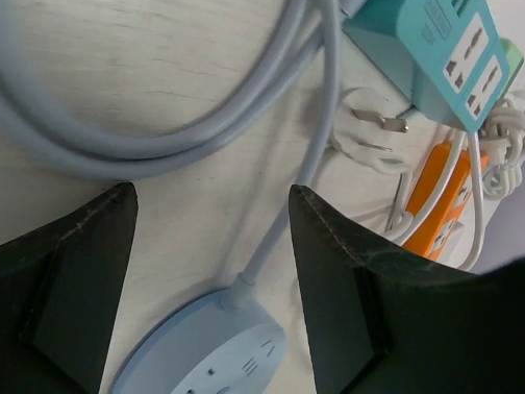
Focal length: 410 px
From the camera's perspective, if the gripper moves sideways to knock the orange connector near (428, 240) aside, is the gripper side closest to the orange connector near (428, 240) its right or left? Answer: right
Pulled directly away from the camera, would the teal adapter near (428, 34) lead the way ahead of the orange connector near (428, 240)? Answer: no
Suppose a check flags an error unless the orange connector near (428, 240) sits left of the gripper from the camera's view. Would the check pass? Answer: no
